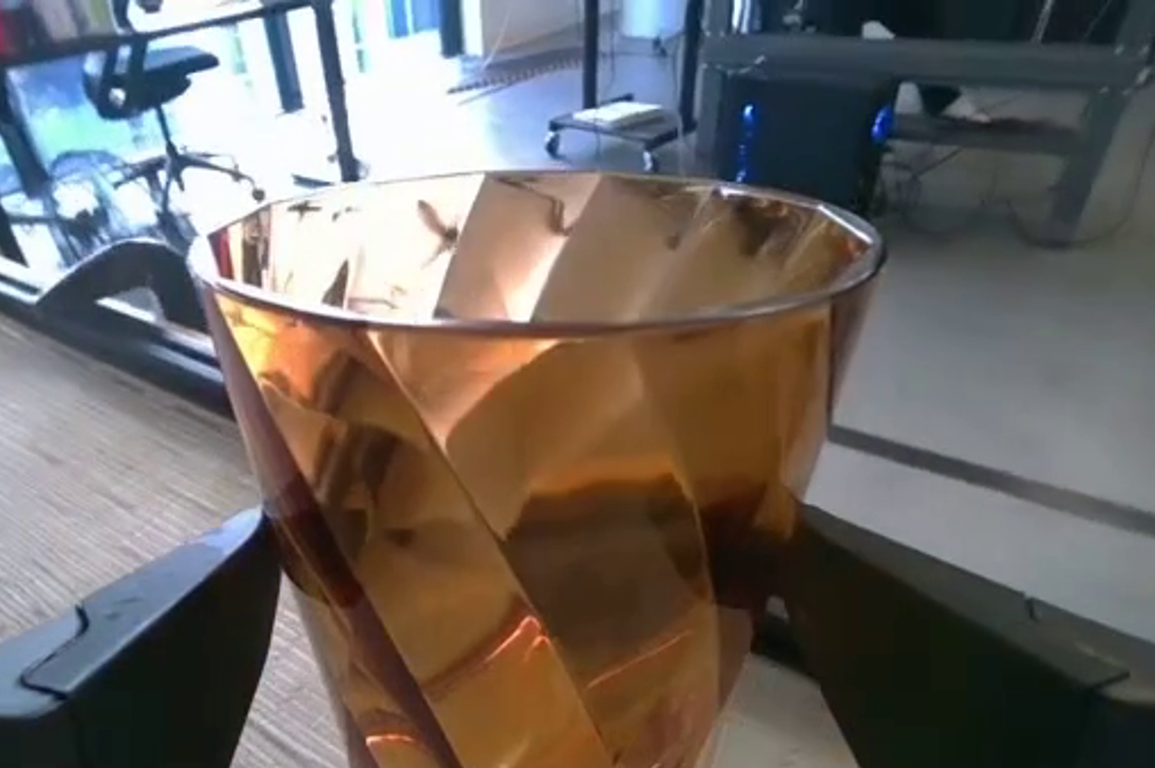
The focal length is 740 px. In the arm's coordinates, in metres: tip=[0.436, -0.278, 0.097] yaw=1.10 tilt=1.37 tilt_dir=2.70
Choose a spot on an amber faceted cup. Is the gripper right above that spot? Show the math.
Amber faceted cup: pixel (539, 491)
Going straight down, the gripper lands: below the image
Error right in the image ≈ -0.001 m
Error up in the image ≈ -0.023 m (measured in the arm's xy plane; from this camera angle, the point appears above the landing spot)
Image right, in the arm's axes = (cos(yaw), sin(yaw)) = (cos(1.10), sin(1.10)) = (0.454, 0.891)
Image up, in the arm's axes = (-sin(yaw), cos(yaw)) = (-0.891, 0.454)
Move = error right × image right + error up × image up = -0.001 × (0.454, 0.891) + (-0.023) × (-0.891, 0.454) = (0.020, -0.011) m
New position = tip + move = (0.436, -0.278) + (0.020, -0.011) = (0.456, -0.289) m
Distance to move = √(0.020² + (-0.011)²) = 0.023 m
Lined up (within 0.02 m)? 0.023 ≥ 0.02, so no
